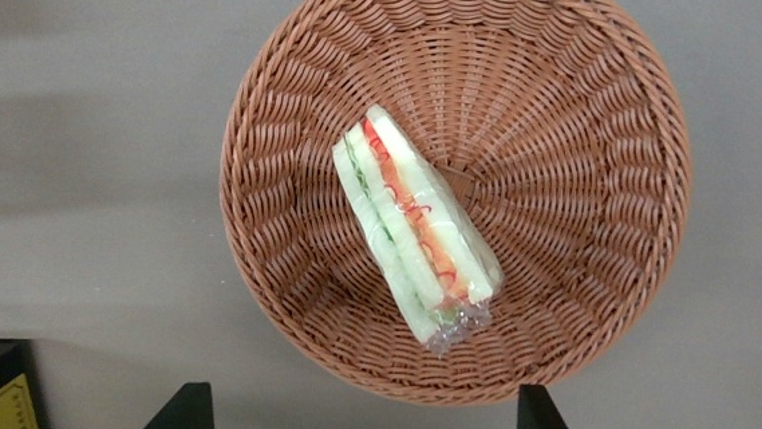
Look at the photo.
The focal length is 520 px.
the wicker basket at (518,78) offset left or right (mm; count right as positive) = 87
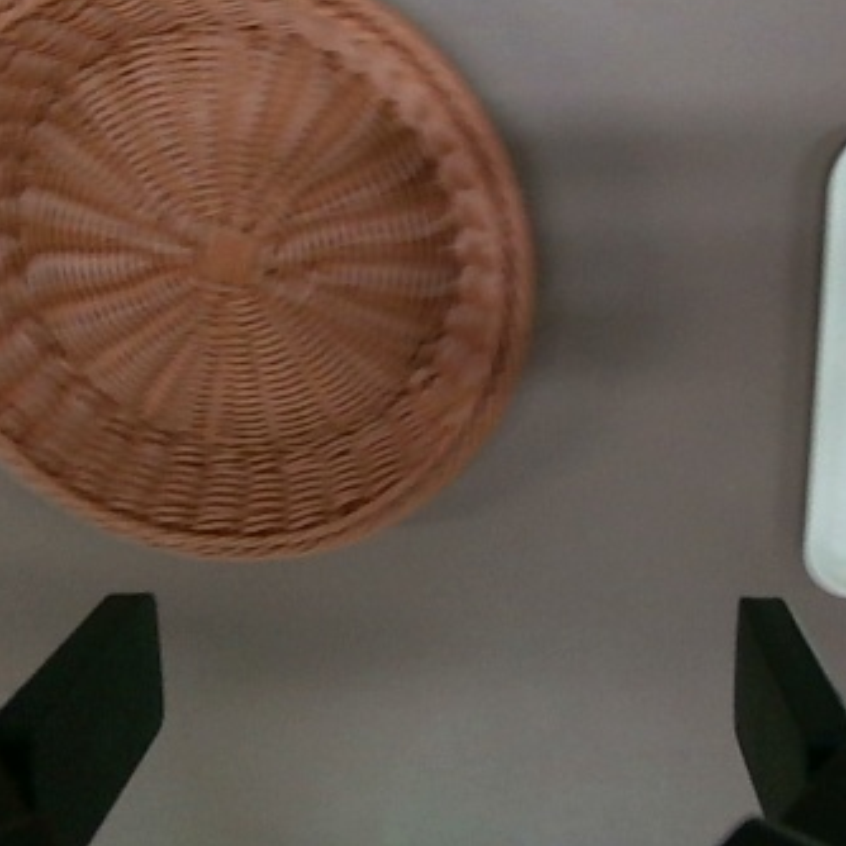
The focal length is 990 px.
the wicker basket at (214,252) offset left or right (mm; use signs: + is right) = -142
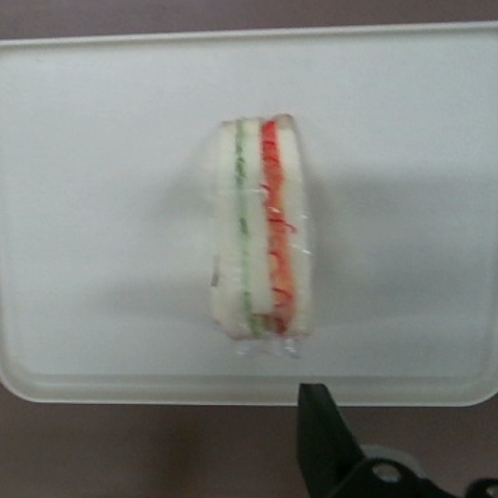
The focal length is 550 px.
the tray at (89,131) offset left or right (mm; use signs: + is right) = -50
